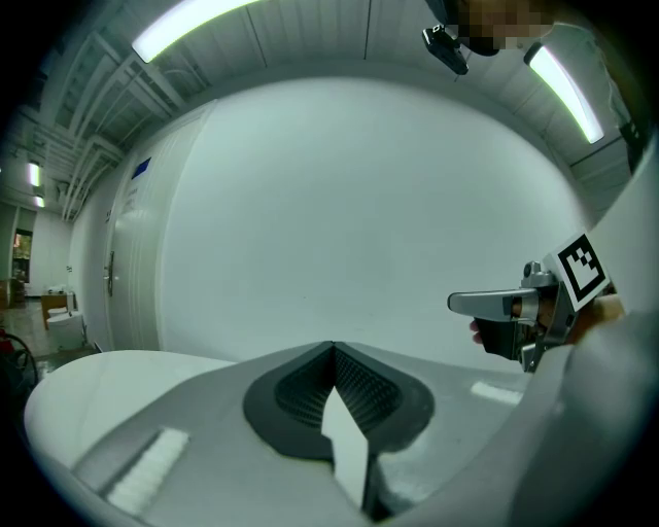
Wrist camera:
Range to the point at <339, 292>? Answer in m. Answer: I'd say 0.441m.
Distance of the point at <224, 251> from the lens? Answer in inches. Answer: I'd estimate 18.3in.
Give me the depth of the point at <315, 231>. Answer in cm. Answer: Somewhere near 45.7cm.
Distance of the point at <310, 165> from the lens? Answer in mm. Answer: I'd estimate 475mm.
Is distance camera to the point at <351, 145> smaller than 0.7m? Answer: Yes.
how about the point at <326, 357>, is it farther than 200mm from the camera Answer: No.
